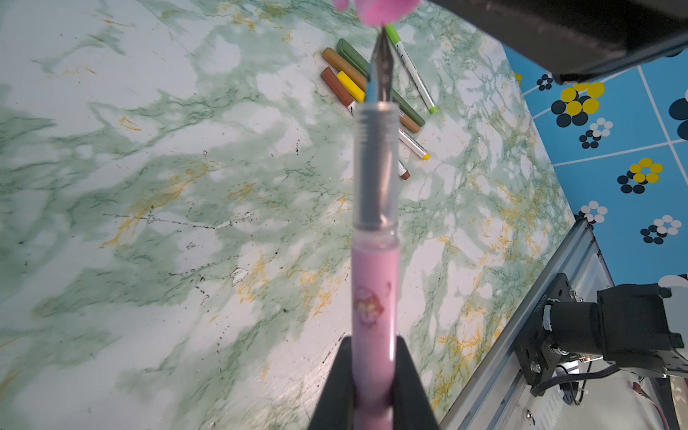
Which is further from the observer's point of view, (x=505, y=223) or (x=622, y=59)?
(x=505, y=223)

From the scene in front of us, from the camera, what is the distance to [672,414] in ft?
1.83

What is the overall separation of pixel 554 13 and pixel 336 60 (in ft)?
0.88

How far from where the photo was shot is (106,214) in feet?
0.62

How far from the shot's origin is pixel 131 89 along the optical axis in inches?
8.07

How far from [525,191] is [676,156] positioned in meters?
0.29

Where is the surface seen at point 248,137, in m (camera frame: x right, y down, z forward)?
(-0.077, -0.061, 0.240)

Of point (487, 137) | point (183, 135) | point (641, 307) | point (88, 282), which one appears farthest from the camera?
point (487, 137)

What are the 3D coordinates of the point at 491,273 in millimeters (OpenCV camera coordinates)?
(197, 71, 372)

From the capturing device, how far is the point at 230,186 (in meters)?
0.23

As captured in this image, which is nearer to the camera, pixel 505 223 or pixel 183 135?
pixel 183 135

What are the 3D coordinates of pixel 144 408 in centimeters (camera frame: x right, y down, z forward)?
(-11.0, 9.9, 18.4)

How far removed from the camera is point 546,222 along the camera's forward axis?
0.49 m

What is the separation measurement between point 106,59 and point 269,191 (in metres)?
0.13

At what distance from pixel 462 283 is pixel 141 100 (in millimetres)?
347

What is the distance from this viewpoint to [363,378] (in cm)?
7.3

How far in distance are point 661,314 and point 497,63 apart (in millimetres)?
447

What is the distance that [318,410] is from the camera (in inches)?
2.73

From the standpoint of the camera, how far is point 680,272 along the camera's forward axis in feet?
1.64

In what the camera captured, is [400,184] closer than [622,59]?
No

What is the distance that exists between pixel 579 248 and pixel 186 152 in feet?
2.19

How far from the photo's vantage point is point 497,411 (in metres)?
0.33

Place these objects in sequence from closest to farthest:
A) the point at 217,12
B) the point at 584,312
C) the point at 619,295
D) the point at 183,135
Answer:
the point at 183,135
the point at 217,12
the point at 619,295
the point at 584,312
